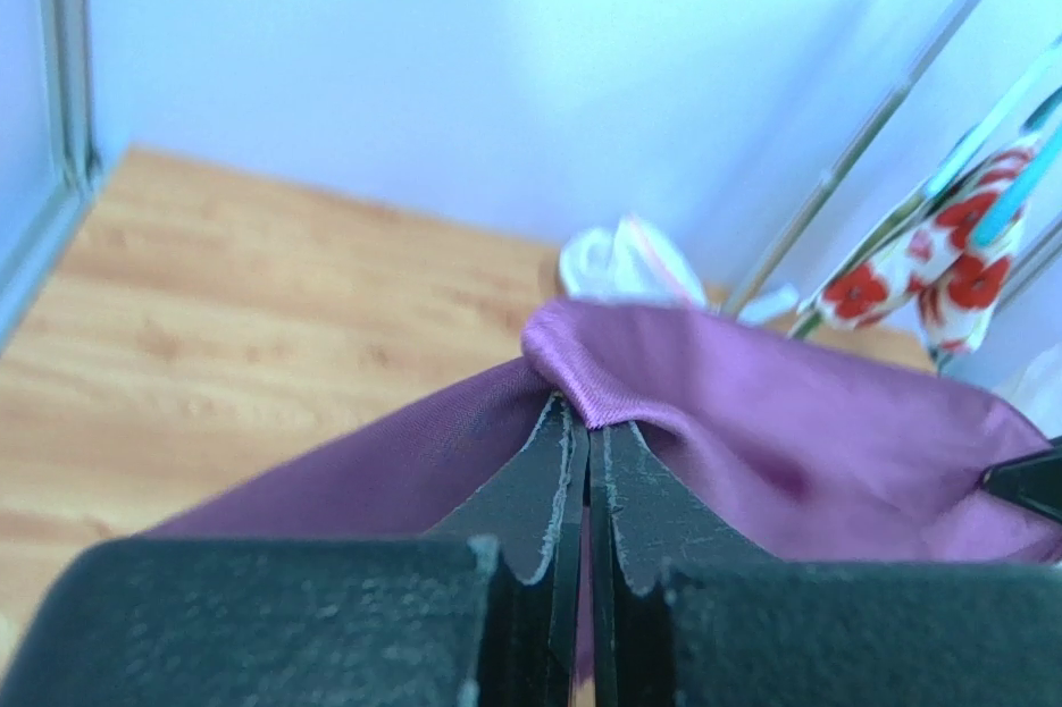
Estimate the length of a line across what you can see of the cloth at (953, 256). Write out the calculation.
Real size: about 8.8 cm
Opposite edges: (923, 219), (994, 308)
Size in the image = sqrt((994 - 923)^2 + (308 - 219)^2) = 114 px
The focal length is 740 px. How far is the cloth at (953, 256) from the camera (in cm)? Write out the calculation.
Depth = focal length * real size / size in the image = 740 * 8.8 / 114 = 57.1 cm
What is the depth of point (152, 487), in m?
0.540
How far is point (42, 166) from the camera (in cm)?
73.4
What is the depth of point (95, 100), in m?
0.756
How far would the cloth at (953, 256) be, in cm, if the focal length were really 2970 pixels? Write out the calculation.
Depth = focal length * real size / size in the image = 2970 * 8.8 / 114 = 229.3 cm
